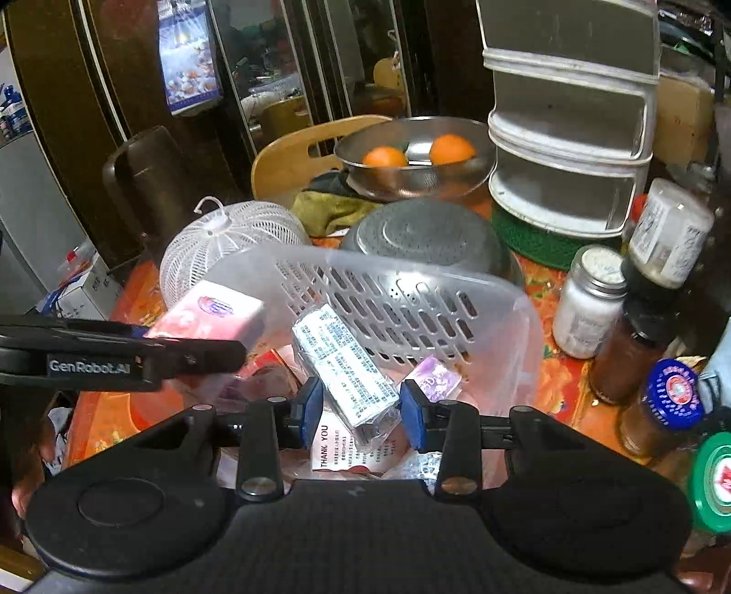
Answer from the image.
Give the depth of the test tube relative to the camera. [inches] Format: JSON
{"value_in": null}
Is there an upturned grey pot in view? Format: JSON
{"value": true}
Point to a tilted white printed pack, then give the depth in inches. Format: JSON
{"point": [346, 369], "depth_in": 5.7}
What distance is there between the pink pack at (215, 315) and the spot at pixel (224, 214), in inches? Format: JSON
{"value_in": 11.5}
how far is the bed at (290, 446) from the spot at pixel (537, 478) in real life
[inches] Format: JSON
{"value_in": null}
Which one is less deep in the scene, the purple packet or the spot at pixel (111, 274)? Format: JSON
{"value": "purple packet"}
